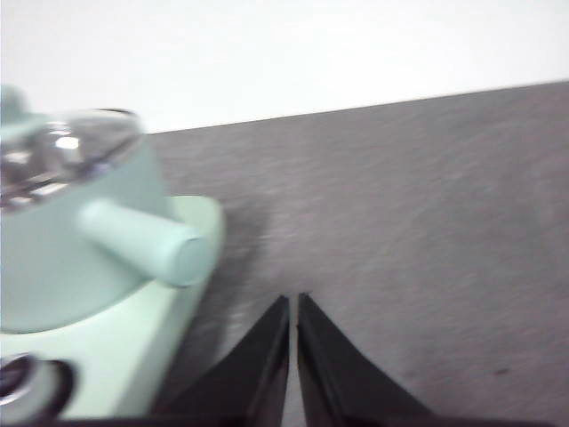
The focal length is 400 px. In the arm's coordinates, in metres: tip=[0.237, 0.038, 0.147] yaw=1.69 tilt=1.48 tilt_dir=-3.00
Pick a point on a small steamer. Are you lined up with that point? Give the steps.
Small steamer: pixel (62, 241)
Where the gripper would land, going straight down: below the picture
Gap right in the picture ≈ -0.136 m
Gap up in the picture ≈ 0.101 m
Picture right, in the arm's axes = (cos(yaw), sin(yaw)) = (cos(1.69), sin(1.69)) = (-0.119, 0.993)
Picture up, in the arm's axes = (-sin(yaw), cos(yaw)) = (-0.993, -0.119)
Move = gap right * picture right + gap up * picture up = -0.136 * (-0.119, 0.993) + 0.101 * (-0.993, -0.119) = (-0.084, -0.147) m
Goal = tip + move = (0.237, 0.038) + (-0.084, -0.147) = (0.153, -0.109) m
Length of the move = sqrt((-0.084)^2 + (-0.147)^2) = 0.169 m
Lined up (within 0.02 m)? 0.169 >= 0.02, so no
